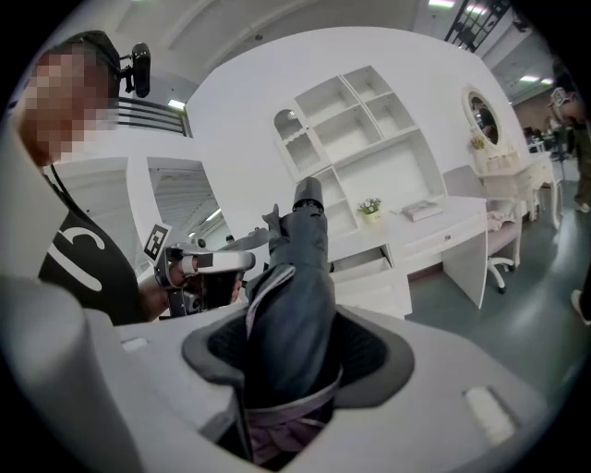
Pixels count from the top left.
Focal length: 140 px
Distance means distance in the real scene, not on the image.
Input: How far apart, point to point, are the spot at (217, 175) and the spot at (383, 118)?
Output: ~1.93 metres
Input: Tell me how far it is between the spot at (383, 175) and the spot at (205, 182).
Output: ~3.16 metres
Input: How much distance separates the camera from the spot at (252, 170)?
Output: ~1.40 metres
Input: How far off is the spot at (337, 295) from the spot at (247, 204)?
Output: ~1.41 metres
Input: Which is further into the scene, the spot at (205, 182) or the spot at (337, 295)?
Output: the spot at (205, 182)
